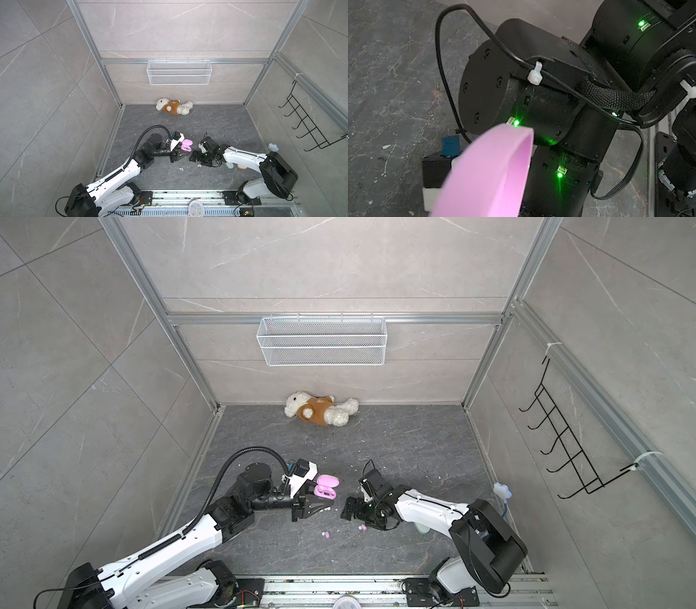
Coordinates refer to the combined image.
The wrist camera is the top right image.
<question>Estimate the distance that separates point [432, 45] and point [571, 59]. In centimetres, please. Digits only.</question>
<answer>47.6</answer>
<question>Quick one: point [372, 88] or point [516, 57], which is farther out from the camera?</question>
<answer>point [372, 88]</answer>
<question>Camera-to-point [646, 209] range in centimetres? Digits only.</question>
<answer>40.1</answer>
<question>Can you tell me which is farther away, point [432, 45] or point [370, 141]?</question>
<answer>point [432, 45]</answer>
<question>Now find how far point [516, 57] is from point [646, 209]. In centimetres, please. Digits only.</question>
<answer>34.8</answer>
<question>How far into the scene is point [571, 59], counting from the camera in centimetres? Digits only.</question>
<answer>18.0</answer>
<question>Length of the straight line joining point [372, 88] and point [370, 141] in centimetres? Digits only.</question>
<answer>10.3</answer>
